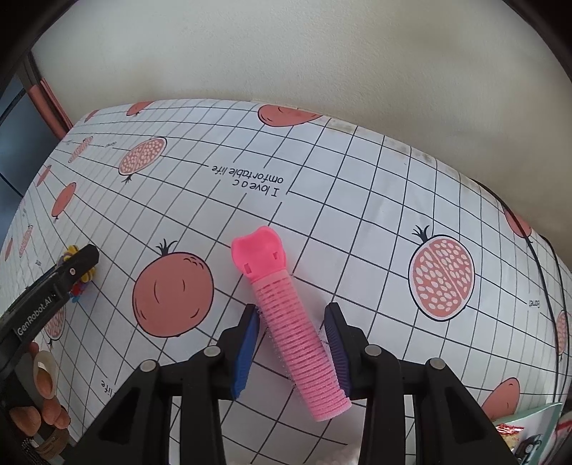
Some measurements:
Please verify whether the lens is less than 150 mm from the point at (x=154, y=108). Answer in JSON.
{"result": false}
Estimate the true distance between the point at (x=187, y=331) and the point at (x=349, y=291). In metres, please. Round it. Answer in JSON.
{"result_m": 0.11}
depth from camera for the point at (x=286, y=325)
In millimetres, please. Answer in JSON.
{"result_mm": 104}
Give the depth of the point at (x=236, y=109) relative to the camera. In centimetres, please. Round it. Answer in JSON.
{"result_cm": 21}
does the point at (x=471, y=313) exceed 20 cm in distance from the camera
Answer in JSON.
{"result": false}
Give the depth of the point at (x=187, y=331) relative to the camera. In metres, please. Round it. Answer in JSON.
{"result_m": 0.13}
